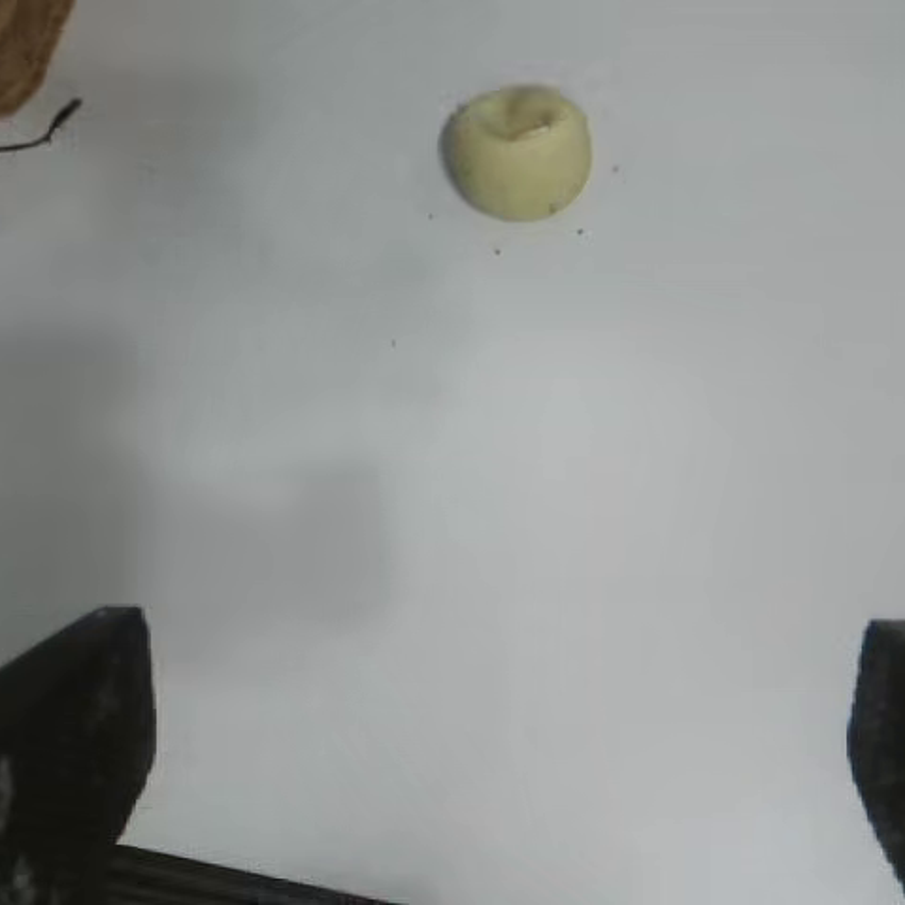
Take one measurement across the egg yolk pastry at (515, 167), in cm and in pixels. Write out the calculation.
Real size ≈ 6.0 cm
Endpoints: (515, 85), (515, 221)
Size in the image = 221 − 85 = 136 px
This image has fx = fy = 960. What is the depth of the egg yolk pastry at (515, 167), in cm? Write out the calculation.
Distance from the camera = focal length × real size ÷ size in the image = 960 × 6.0 ÷ 136 = 42.4 cm
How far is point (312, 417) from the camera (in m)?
0.396
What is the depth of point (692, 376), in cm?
40.9
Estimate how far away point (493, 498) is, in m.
0.386
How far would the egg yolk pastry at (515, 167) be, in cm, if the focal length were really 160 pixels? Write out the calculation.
Distance from the camera = focal length × real size ÷ size in the image = 160 × 6.0 ÷ 136 = 7.1 cm
